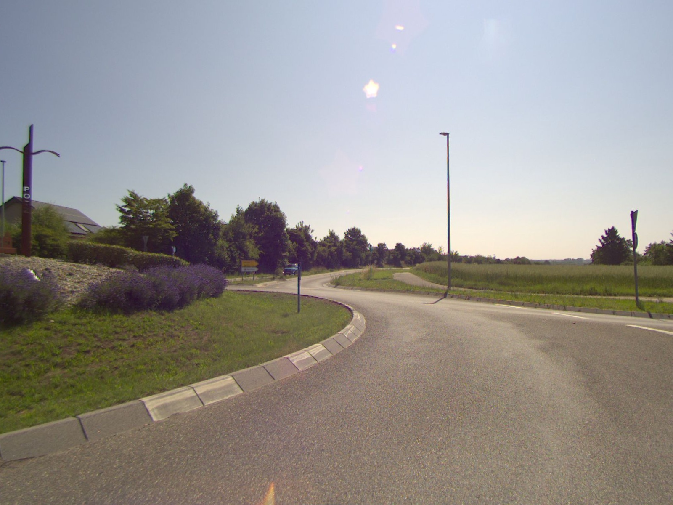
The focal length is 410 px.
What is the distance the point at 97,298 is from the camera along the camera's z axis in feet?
23.2

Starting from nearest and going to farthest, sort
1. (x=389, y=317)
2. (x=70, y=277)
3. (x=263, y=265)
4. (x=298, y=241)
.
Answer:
(x=70, y=277)
(x=389, y=317)
(x=263, y=265)
(x=298, y=241)

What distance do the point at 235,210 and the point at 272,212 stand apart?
7.29 m

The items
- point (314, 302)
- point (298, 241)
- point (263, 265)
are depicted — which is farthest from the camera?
point (298, 241)

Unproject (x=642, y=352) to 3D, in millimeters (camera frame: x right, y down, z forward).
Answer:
(5099, 1598, 6910)

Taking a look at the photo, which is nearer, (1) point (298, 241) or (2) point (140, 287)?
(2) point (140, 287)

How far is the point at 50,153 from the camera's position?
463 inches

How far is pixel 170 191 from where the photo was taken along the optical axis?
4176 centimetres

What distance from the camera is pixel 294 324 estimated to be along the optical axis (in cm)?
975

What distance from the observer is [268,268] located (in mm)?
64043

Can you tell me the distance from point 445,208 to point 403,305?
9666 mm

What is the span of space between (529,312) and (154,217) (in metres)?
33.9

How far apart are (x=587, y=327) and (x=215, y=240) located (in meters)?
38.6

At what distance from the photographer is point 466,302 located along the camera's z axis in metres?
15.8

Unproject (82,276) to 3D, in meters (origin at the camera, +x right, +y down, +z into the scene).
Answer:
(-5.66, 0.51, 9.19)

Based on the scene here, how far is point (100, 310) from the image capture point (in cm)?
706

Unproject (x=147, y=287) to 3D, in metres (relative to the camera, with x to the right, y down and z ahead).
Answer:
(-3.62, 0.65, 7.89)

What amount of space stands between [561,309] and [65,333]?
15.0 m

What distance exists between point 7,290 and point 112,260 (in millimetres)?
6675

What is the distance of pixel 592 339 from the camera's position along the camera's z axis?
26.2ft

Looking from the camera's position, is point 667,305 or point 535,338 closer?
point 535,338

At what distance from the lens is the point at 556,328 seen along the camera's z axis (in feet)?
30.7

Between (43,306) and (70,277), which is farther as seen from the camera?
(70,277)
